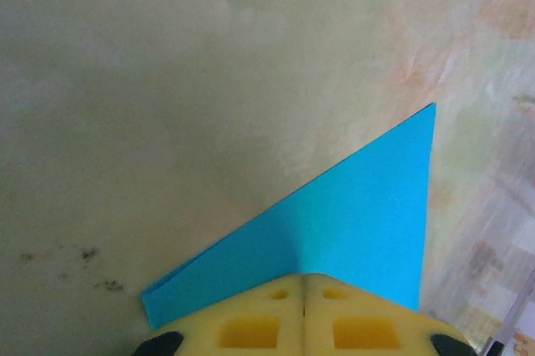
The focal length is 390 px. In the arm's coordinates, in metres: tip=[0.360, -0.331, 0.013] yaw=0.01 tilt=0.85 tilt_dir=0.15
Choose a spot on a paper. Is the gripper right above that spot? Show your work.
Paper: pixel (351, 226)
Spot straight below the gripper: (304, 269)
Offset right in the picture ≈ 0.018 m
Offset up in the picture ≈ 0.003 m
Picture right, in the arm's axes = (cos(yaw), sin(yaw)) = (cos(0.01), sin(0.01)) = (1.000, 0.010)
Picture up, in the arm's axes = (-sin(yaw), cos(yaw)) = (-0.010, 1.000)
Move = offset right × picture right + offset up × picture up = 0.018 × (1.000, 0.010) + 0.003 × (-0.010, 1.000) = (0.018, 0.003) m
Goal = tip + move = (0.360, -0.331) + (0.018, 0.003) = (0.378, -0.328) m
Length of the move = √(0.018² + 0.003²) = 0.018 m
Lined up (within 0.02 m)? 0.018 < 0.02, so yes
